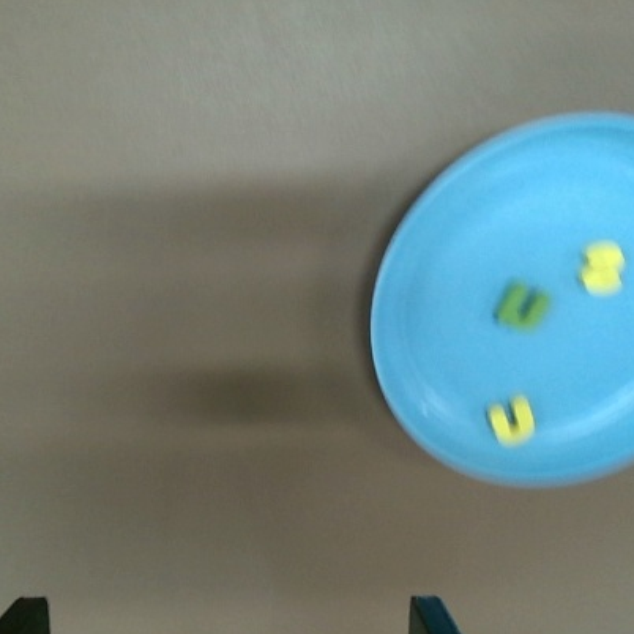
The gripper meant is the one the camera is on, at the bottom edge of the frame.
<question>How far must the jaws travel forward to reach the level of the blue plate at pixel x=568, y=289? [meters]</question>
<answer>0.176 metres.</answer>
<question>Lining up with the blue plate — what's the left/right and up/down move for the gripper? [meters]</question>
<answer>Right: 0.173 metres, up: 0.096 metres.</answer>
